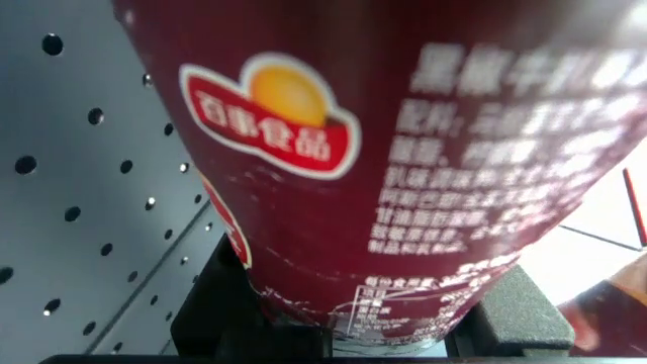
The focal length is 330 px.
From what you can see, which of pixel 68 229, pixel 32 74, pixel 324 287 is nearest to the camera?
pixel 324 287

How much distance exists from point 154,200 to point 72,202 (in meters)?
0.04

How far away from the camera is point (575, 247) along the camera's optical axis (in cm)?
25.0

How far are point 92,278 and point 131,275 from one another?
21mm

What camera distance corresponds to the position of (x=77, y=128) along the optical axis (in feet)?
0.33

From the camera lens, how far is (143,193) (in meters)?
0.14

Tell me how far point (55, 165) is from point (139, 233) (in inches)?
1.99

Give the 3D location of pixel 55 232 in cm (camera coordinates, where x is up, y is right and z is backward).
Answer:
(-1.5, -8.2, -10.3)

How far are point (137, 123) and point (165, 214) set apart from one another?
0.05 meters

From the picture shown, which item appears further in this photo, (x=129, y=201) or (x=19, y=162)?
(x=129, y=201)

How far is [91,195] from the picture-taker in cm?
11.2

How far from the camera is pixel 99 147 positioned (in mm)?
109

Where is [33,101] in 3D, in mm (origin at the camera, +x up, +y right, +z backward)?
(21, -74, -86)

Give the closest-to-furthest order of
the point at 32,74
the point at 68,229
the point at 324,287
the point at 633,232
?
the point at 324,287
the point at 32,74
the point at 68,229
the point at 633,232

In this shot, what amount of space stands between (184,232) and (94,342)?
2.30 inches

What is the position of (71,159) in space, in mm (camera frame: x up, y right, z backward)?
(7, -76, -101)

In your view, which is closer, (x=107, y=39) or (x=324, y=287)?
(x=324, y=287)

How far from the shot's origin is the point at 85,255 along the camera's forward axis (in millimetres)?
117

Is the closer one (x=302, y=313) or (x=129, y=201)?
(x=302, y=313)

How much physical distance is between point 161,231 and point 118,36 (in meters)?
0.08

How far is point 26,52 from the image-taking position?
8.2 centimetres

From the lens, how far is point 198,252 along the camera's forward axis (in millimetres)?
193

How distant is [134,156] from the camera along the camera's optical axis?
0.13 metres
